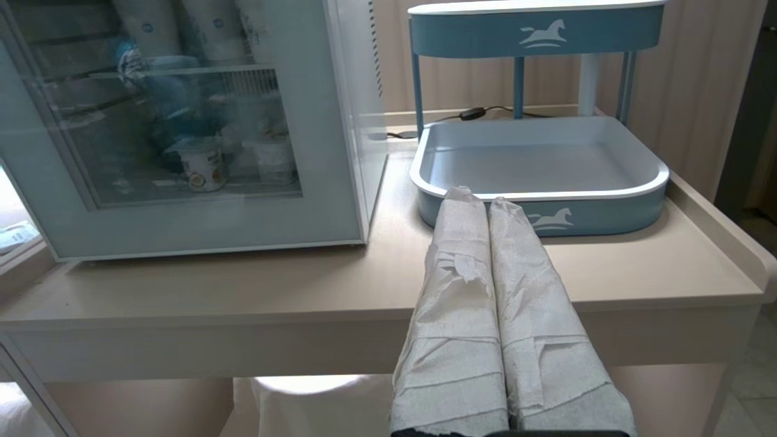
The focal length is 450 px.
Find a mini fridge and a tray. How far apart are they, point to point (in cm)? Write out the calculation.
Mini fridge: pixel (137, 158), depth ~ 52.6 cm
Tray: pixel (570, 167), depth ~ 74.9 cm
Difference across the image ~ 56.8 cm
Depth difference = 74.9 - 52.6 = 22.3 cm
Distance = sqrt(difference across the image**2 + depth difference**2) = sqrt(56.8**2 + 22.3**2) = 61.0 cm
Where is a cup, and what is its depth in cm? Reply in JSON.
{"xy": [158, 33], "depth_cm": 58.7}
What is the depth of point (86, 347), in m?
0.495
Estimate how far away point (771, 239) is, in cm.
204.3
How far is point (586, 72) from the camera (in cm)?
80.1
